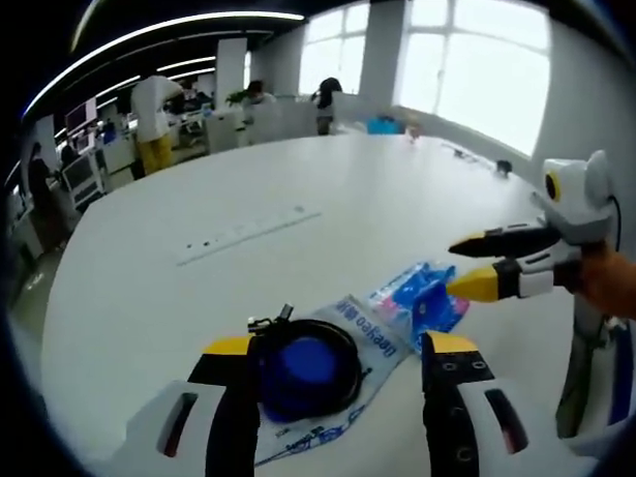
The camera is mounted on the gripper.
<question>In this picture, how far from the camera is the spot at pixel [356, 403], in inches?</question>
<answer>6.7 in.</answer>
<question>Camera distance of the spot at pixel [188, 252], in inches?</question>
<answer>The depth is 13.2 in.</answer>
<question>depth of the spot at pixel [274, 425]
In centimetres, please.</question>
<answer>14.7 cm.</answer>
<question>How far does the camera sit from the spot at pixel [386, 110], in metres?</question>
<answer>I'd estimate 2.372 m.</answer>
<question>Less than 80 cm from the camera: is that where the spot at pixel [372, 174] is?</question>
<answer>yes</answer>
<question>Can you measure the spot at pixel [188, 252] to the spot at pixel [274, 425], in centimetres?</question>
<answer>Roughly 30.2 cm.</answer>
